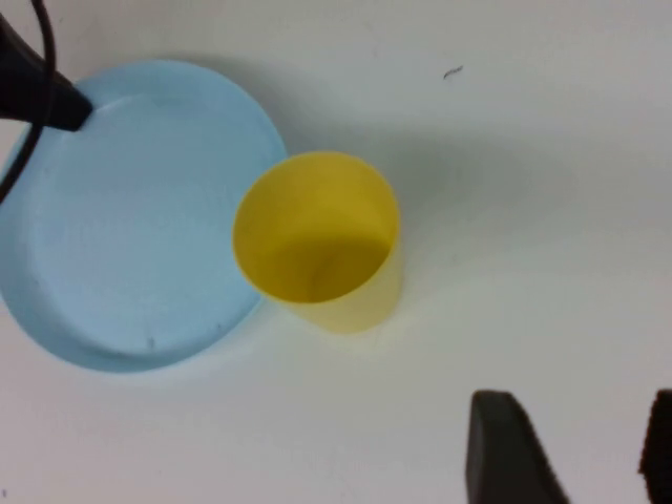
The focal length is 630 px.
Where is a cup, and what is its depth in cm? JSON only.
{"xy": [316, 225], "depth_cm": 34.2}
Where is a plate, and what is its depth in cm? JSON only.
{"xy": [138, 210], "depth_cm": 40.6}
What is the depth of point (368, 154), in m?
0.387
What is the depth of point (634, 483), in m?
0.295
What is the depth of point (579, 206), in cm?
34.8
